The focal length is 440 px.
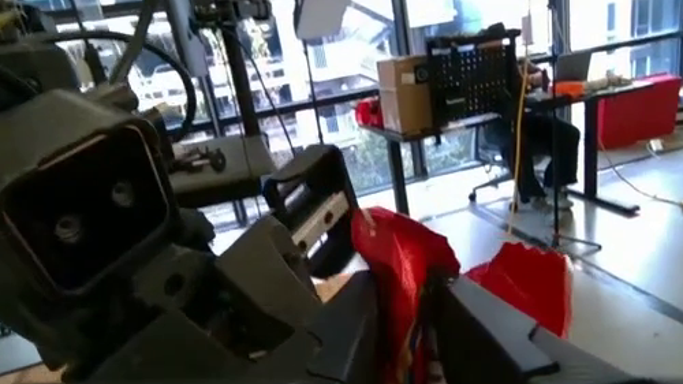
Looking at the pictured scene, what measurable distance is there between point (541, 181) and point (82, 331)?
10.186 feet

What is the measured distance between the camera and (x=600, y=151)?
11.435 feet

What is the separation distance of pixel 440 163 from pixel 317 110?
1100 millimetres

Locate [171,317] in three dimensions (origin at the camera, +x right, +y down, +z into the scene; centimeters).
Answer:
(-4.6, 3.4, 12.2)

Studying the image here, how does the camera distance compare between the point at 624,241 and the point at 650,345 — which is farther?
the point at 624,241

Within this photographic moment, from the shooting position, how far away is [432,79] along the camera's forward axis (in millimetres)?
2002

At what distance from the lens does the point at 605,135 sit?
3384 mm

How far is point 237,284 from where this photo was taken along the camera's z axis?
0.440ft

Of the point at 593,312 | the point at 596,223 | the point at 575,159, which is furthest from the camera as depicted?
the point at 575,159

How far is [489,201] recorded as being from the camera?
3.13m

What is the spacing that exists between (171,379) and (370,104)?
2.47m

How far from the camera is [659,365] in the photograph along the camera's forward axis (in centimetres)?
145.5

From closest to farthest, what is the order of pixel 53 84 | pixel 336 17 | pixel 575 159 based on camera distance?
pixel 53 84 → pixel 575 159 → pixel 336 17

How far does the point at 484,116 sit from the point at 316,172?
2123mm

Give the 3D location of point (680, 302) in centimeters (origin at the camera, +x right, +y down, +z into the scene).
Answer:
(141.4, 45.9, 173.0)

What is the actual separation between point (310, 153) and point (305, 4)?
296.5cm

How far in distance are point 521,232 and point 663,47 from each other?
114.83 inches

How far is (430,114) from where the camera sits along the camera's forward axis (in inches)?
82.57

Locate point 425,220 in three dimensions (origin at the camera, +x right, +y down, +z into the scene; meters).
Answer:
(0.581, 0.198, 3.023)

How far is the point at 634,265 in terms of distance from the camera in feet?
6.74

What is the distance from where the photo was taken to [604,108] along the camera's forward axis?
3311 millimetres

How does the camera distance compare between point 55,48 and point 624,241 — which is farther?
point 624,241

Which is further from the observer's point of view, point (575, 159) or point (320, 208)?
point (575, 159)
